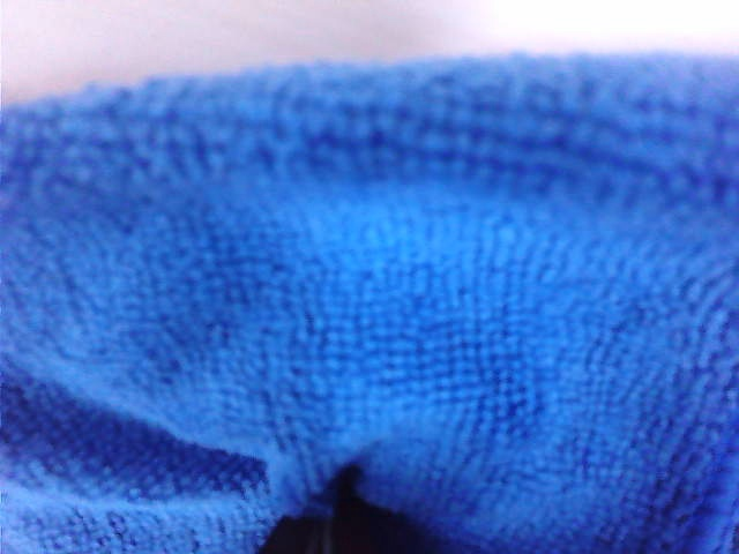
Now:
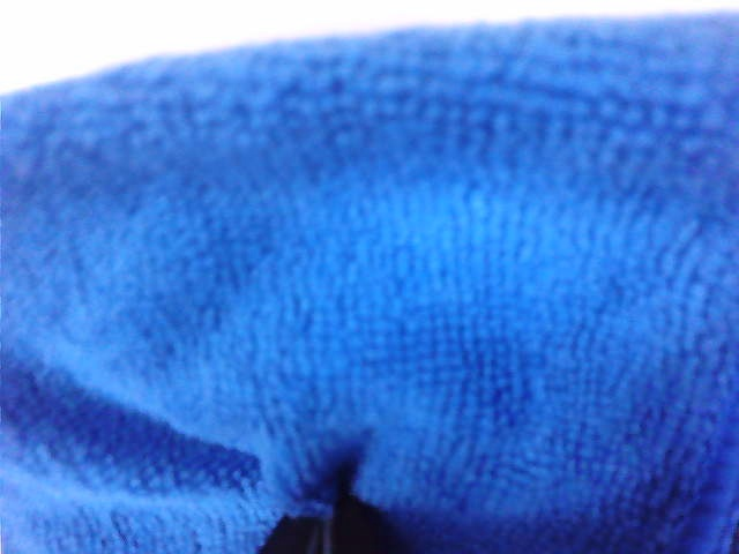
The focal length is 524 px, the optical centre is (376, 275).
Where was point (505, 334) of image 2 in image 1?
moved
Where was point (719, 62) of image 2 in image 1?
out of view
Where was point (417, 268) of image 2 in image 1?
moved
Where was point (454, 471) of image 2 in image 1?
moved
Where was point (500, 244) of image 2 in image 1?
moved
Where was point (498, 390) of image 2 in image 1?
moved
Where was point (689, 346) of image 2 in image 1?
moved
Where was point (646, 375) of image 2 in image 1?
moved
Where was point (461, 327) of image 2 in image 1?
moved
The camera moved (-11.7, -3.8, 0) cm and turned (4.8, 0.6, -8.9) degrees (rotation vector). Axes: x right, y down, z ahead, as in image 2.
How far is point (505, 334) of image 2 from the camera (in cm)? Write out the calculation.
Match in image 1: it moved, so can't triangulate
Depth ≈ 8.0 cm
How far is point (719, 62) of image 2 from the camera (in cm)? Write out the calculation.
Match in image 1: out of view, so can't triangulate
Depth ≈ 6.8 cm
